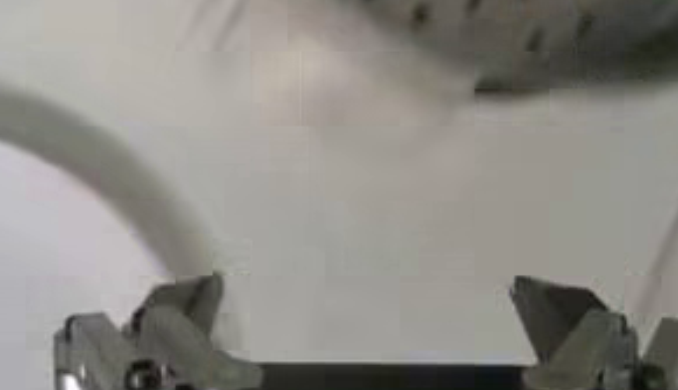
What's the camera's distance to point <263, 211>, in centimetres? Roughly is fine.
About 44 centimetres.
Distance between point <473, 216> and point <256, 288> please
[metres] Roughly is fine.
About 0.14 metres.
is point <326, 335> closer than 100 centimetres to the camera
Yes.
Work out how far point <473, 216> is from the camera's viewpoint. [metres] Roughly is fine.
About 0.48 metres.
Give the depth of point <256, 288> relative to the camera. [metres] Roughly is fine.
About 0.44 metres.
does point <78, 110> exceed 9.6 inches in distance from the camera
Yes.
